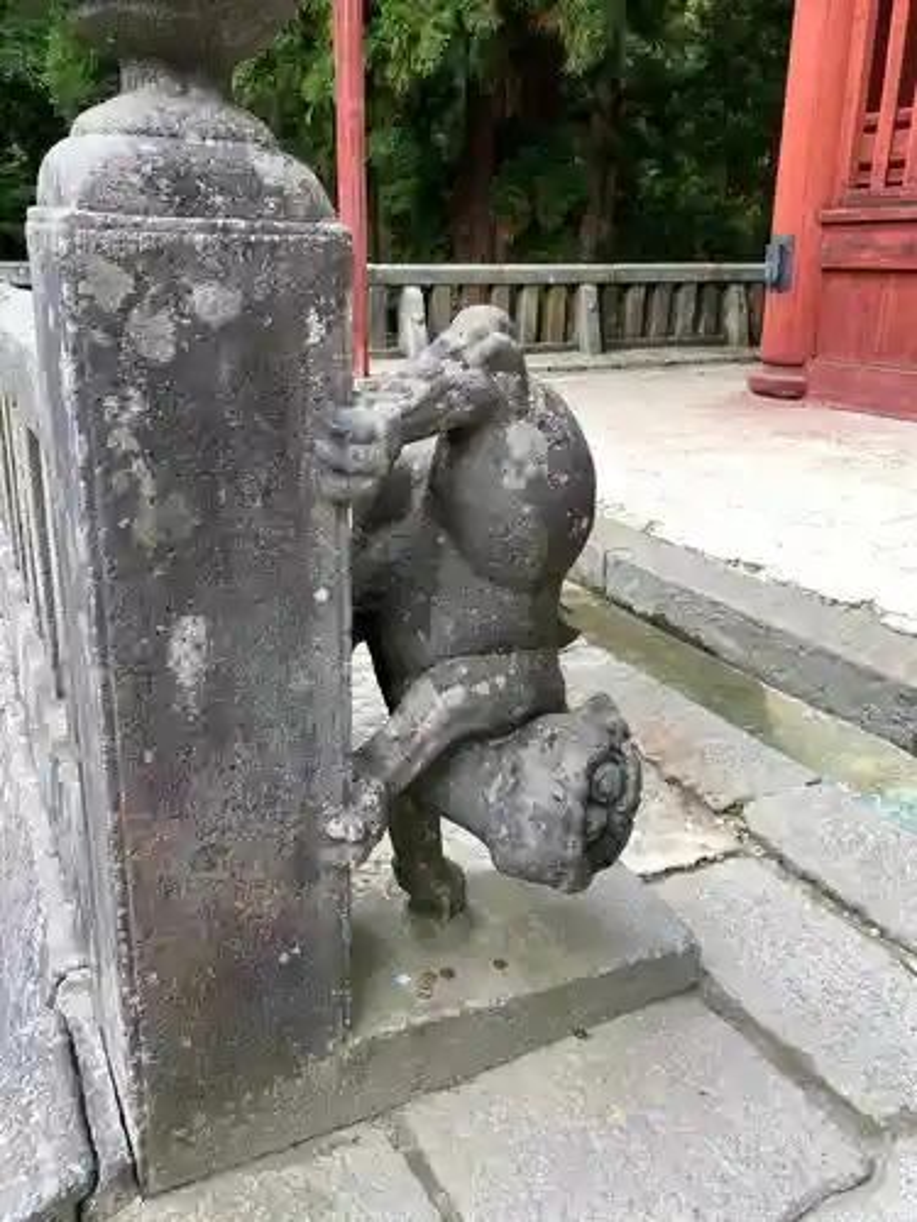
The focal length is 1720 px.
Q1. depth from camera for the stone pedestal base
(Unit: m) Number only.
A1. 1.82

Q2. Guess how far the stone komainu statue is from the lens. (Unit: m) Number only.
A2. 1.77

